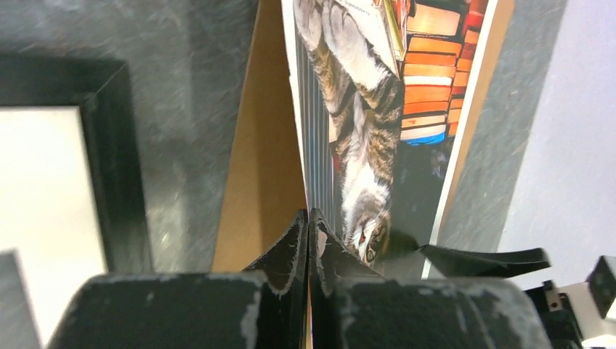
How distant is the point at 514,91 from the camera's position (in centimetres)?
42.1

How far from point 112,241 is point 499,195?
0.552 metres

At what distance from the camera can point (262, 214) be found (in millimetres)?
192

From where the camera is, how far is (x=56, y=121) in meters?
0.106

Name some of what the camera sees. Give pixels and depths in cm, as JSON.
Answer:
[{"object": "board", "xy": [264, 160], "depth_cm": 18.2}]

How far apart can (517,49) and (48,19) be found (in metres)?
0.454

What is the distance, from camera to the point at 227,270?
0.612ft

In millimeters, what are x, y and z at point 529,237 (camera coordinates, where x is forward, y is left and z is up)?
(603, -418, -119)

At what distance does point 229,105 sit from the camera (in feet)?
0.517

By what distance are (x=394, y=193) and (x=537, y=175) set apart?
442 mm

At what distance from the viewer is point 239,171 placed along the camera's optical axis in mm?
172

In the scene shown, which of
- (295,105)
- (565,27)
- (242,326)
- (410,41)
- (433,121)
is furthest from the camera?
(565,27)

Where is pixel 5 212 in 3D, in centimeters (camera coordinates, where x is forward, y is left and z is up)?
(10.9, 10.8, -1.3)

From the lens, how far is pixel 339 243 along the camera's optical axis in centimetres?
9.9

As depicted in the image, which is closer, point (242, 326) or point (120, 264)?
point (242, 326)

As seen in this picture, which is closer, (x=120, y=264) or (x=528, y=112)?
(x=120, y=264)

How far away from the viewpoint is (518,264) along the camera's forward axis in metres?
0.321

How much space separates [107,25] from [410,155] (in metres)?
0.238
